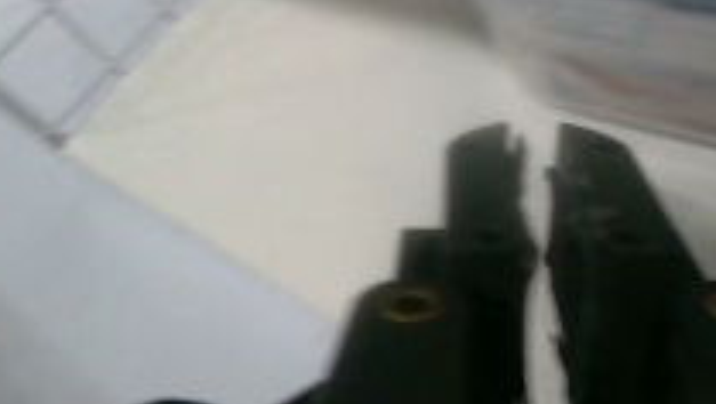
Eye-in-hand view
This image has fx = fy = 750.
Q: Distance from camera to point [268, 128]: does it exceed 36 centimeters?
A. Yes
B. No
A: B. No
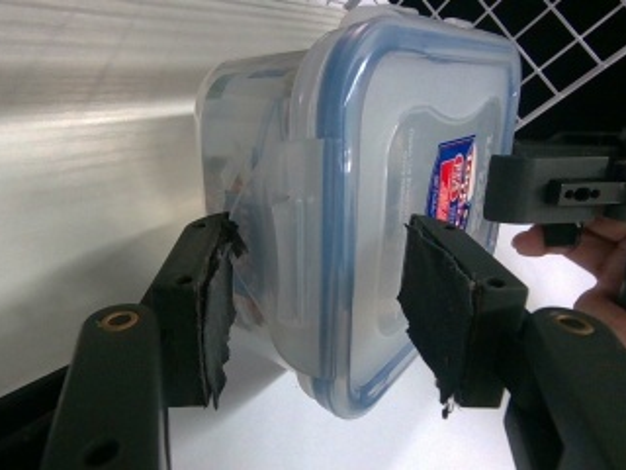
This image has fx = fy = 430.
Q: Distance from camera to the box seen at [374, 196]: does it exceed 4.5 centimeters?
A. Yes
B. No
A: A. Yes
